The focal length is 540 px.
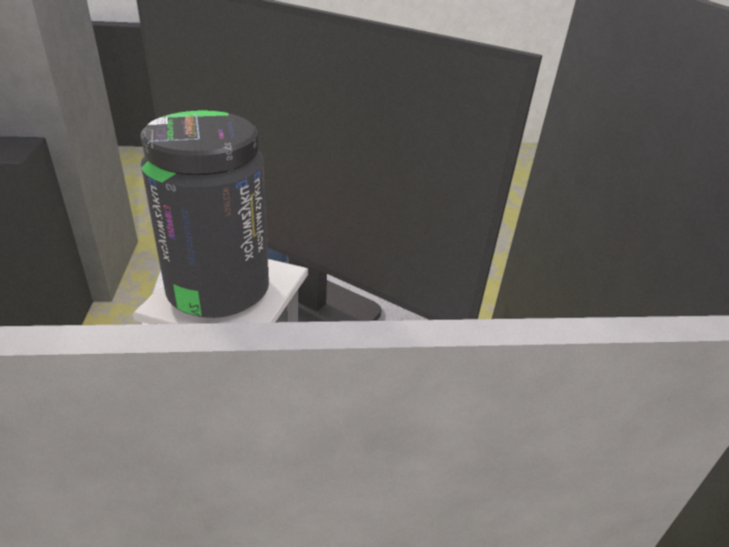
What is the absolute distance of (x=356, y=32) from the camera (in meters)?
0.58

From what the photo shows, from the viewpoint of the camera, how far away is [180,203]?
320 mm

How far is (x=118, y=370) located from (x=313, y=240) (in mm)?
516

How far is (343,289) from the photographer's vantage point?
0.90 metres

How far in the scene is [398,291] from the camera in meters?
0.72

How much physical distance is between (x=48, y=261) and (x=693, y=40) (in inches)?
74.84

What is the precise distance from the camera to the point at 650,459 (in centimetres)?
34.9

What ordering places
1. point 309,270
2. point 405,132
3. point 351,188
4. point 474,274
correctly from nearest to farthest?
point 405,132, point 474,274, point 351,188, point 309,270

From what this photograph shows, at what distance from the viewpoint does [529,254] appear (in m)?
1.09

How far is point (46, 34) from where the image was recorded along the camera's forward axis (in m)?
1.65

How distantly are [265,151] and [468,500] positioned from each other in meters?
0.53

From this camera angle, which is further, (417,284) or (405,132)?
(417,284)

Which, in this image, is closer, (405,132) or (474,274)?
(405,132)

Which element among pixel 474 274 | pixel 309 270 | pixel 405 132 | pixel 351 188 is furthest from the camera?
pixel 309 270

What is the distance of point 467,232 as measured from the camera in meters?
0.62

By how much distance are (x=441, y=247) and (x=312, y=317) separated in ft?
0.91

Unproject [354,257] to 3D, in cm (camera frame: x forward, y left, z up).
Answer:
(73.6, 1.3, 2.2)

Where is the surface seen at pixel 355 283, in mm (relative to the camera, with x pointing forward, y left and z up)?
(759, 12, -13)

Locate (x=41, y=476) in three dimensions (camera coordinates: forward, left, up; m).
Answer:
(0.300, 0.178, -0.112)

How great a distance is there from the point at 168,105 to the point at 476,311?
0.54m

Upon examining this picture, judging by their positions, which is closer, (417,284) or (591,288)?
(417,284)

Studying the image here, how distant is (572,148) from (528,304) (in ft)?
1.08

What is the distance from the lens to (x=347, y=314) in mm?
851
